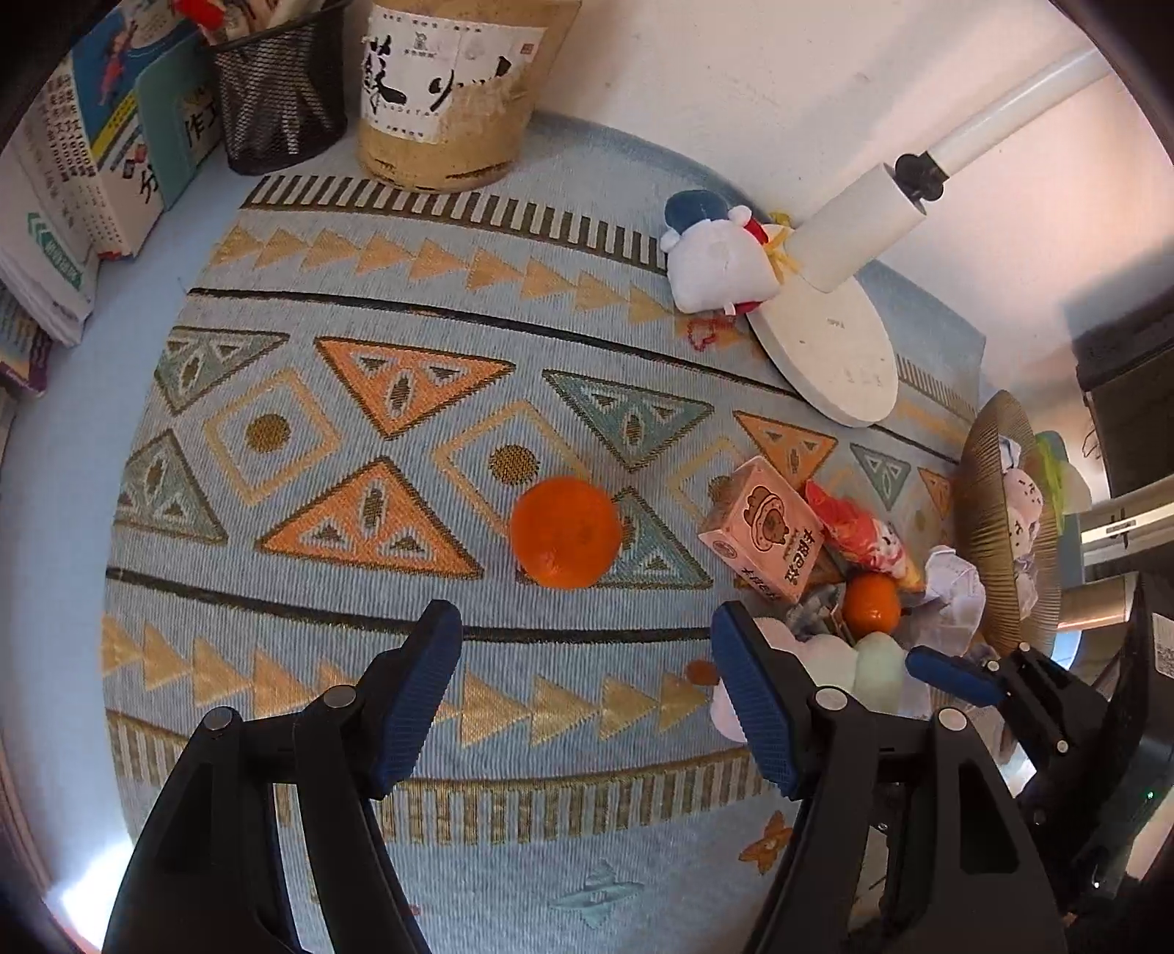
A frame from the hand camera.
Question: How wide does the hand have to open to take the loose orange in mm? A rough figure will do. Tell me briefly.
Answer: roughly 39 mm

